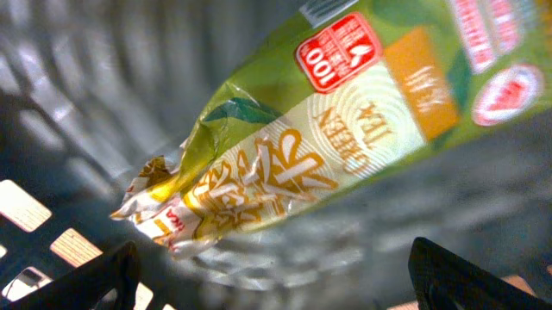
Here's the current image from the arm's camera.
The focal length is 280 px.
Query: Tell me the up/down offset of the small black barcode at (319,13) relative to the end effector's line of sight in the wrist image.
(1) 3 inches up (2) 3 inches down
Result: (1)
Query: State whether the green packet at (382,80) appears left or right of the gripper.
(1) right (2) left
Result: (1)
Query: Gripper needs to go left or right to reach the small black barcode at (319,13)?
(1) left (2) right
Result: (2)
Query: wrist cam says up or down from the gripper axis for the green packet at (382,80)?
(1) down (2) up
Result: (2)
